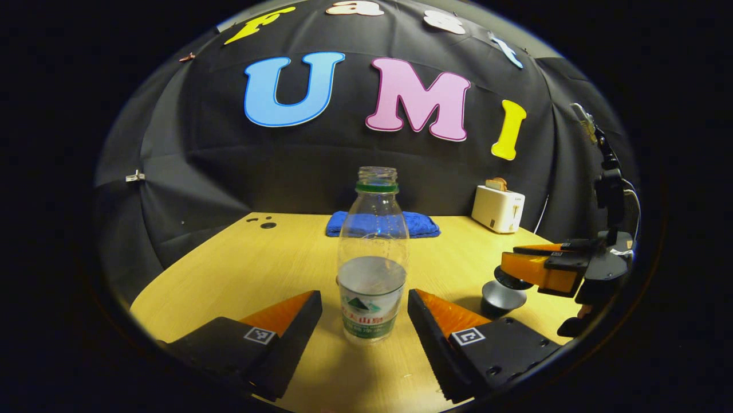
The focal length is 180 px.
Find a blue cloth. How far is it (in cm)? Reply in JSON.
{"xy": [424, 228], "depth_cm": 50.8}
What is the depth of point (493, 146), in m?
0.553
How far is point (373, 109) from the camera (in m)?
0.464
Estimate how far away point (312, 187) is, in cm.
56.5
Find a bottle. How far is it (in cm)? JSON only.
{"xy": [373, 237], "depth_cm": 12.8}
